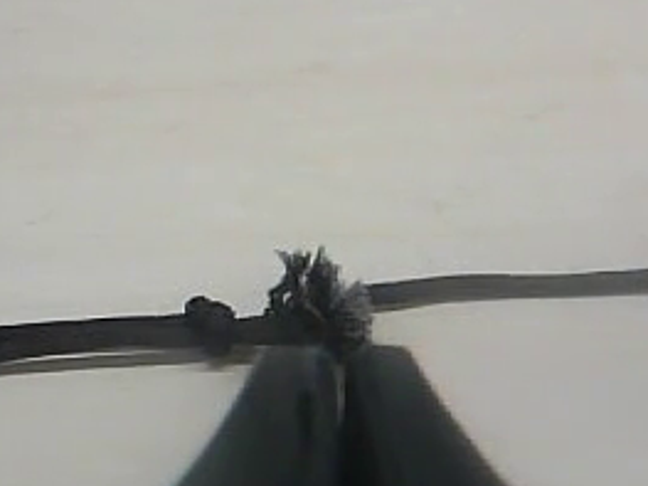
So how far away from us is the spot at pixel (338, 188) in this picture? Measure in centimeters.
49.4 centimeters
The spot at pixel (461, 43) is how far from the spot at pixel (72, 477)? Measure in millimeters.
320 millimeters
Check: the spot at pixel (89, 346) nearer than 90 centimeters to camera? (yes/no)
yes
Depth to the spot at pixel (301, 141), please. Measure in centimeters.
52.6 centimeters
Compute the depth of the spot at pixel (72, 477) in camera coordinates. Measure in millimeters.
370 millimeters
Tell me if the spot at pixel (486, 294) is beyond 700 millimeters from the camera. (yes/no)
no
